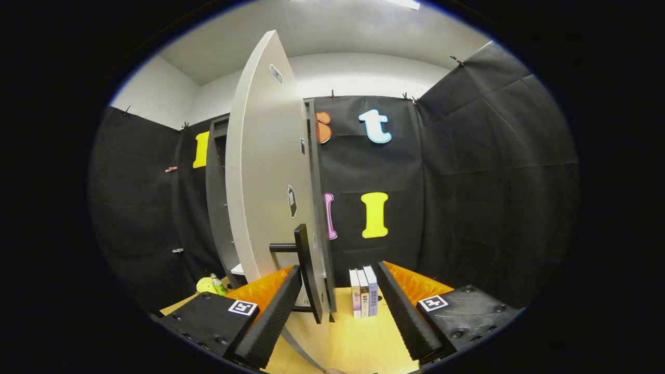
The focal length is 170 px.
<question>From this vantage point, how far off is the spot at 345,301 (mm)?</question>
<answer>656 millimeters</answer>
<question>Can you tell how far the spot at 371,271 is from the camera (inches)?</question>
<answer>24.7 inches</answer>
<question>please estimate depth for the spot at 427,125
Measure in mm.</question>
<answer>917 millimeters</answer>
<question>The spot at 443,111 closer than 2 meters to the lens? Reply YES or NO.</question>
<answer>YES</answer>
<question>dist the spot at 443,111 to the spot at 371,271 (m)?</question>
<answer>1.035 meters</answer>
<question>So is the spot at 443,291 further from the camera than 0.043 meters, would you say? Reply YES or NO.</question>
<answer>YES</answer>
